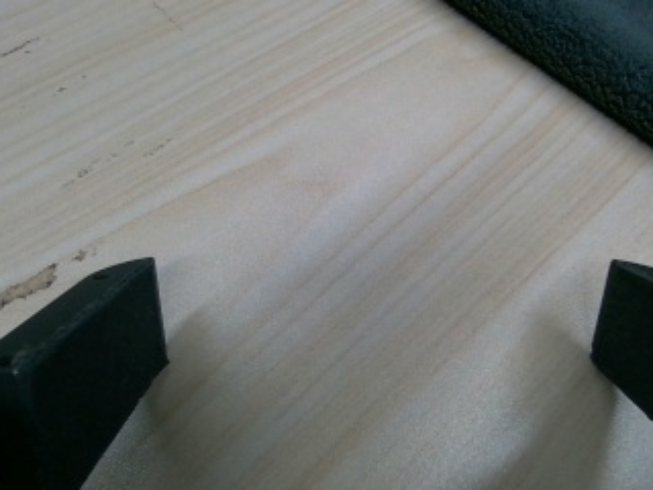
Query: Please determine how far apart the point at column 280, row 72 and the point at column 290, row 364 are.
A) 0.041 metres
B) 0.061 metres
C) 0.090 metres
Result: C)
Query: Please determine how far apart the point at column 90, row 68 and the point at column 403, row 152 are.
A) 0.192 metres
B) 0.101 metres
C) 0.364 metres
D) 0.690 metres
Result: B)
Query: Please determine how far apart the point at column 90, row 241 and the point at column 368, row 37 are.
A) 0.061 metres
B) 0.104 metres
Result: B)
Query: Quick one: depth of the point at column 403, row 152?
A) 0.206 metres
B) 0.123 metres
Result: B)
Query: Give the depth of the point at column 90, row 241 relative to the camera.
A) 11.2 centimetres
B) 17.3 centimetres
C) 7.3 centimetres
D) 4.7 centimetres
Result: A)
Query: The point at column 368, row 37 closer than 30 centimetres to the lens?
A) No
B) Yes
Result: B)
